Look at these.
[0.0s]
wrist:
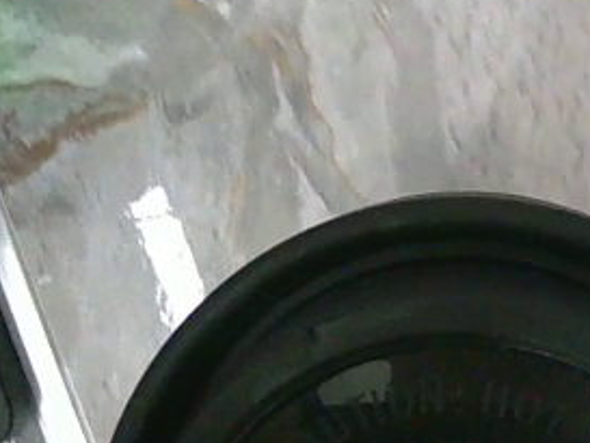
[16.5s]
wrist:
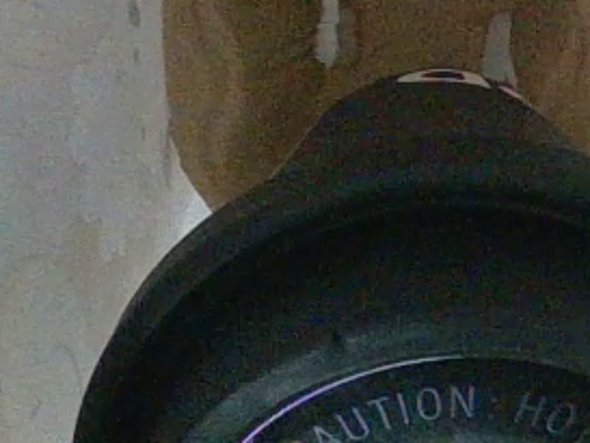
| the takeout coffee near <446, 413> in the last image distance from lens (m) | 0.075 |
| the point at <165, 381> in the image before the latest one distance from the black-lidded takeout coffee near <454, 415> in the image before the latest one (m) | 0.035 |
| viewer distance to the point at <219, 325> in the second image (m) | 0.088 |
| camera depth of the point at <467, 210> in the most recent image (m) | 0.085 |
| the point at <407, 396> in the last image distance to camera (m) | 0.075 |
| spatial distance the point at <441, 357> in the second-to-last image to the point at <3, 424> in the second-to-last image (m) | 0.162 |
